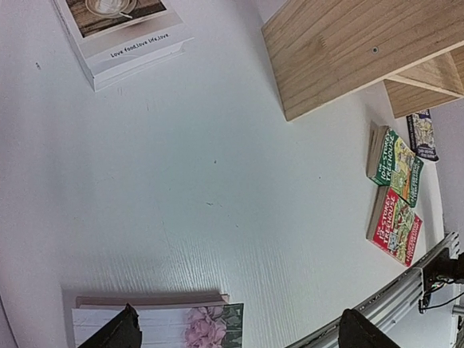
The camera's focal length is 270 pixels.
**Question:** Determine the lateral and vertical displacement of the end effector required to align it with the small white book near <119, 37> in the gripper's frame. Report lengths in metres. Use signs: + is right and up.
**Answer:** (-0.166, +0.140)

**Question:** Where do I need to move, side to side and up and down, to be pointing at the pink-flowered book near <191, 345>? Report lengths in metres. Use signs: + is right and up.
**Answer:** (-0.064, -0.224)

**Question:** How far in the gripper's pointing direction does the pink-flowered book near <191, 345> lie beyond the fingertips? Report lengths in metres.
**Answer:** 0.127

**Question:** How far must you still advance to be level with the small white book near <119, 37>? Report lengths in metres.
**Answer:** 0.297

